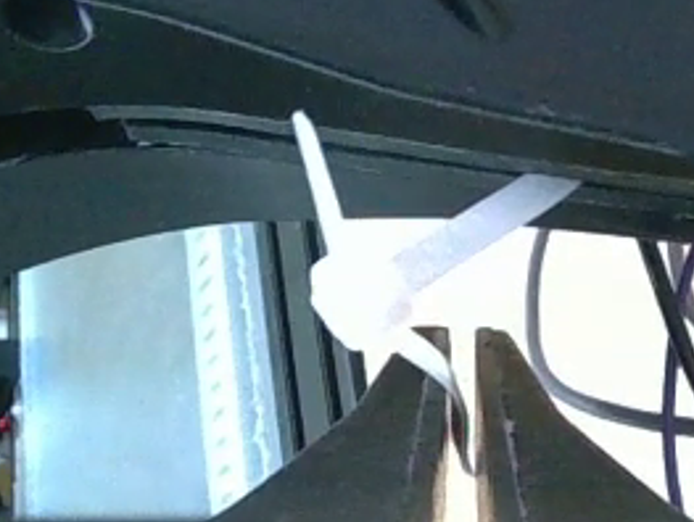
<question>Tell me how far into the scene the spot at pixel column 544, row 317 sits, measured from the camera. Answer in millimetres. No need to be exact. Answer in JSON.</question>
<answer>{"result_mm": 237}</answer>
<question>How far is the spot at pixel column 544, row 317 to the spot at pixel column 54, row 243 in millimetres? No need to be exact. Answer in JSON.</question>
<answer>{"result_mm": 128}</answer>
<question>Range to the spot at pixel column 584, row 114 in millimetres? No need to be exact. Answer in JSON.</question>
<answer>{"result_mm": 95}</answer>
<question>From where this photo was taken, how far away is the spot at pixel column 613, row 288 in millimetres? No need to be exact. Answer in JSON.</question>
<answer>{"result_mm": 216}</answer>
